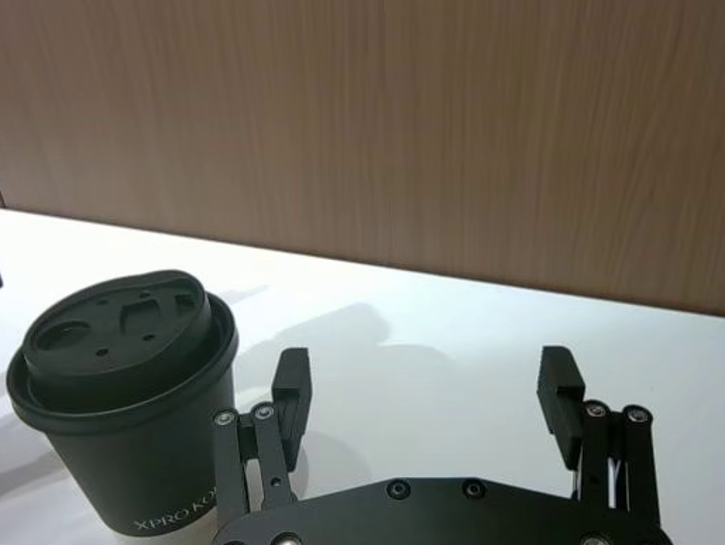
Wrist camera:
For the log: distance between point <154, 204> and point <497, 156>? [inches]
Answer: Around 13.1 inches.
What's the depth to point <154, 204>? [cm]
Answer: About 54.0 centimeters from the camera.
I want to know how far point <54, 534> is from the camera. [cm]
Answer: Close to 28.0 centimeters.
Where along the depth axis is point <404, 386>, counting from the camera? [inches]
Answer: I'd say 13.9 inches.
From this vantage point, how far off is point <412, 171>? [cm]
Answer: About 42.4 centimeters.
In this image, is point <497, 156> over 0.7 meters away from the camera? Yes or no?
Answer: No.
